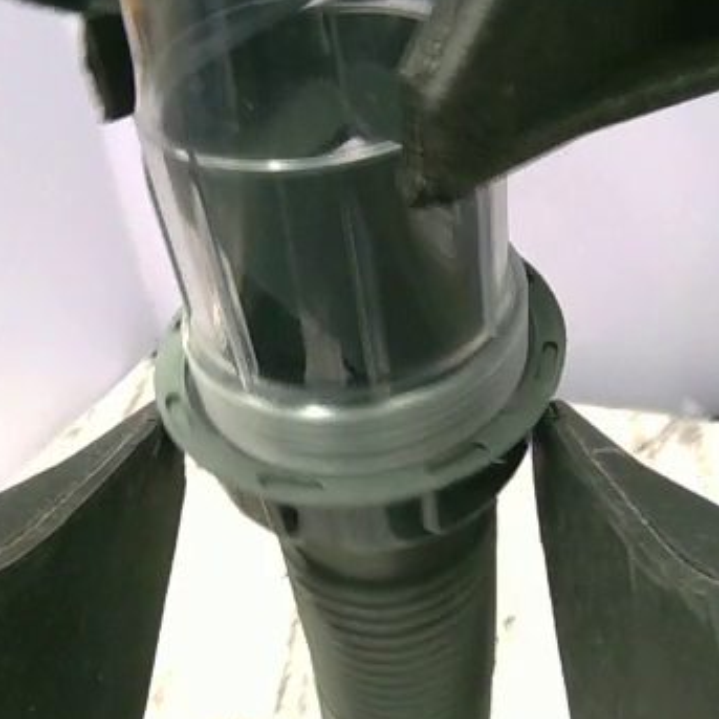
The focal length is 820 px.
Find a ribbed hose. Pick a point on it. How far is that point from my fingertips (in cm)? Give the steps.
Where the fingertips would meet: pixel (360, 422), depth ≈ 14.9 cm
Ribbed hose: pixel (401, 623), depth ≈ 14.2 cm
Ahead = object depth - fingertip depth = 14.2 - 14.9 = -0.7 cm
Right of the fingertips ≈ 0.7 cm
Down from the fingertips ≈ 3.4 cm
Total distance = √(ahead² + right² + down²) = √((-0.7)² + 0.7² + 3.4²) = 3.5 cm
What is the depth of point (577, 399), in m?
0.93
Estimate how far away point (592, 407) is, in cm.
87.6
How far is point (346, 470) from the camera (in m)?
0.11
